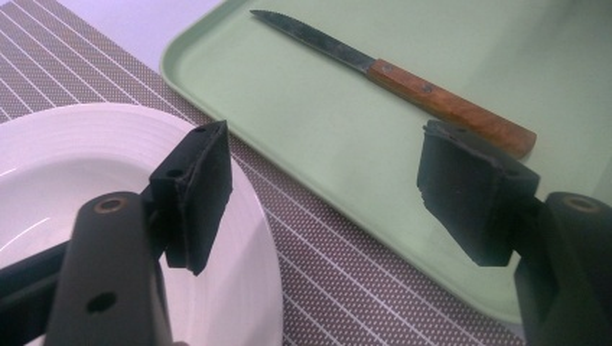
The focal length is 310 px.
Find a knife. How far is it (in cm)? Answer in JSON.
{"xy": [404, 75], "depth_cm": 18.5}
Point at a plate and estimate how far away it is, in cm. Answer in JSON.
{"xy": [87, 166], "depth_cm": 16.0}
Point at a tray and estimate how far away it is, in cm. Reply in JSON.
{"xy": [324, 129], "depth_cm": 18.4}
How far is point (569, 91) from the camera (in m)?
0.18
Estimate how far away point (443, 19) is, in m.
0.22
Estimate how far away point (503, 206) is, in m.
0.08
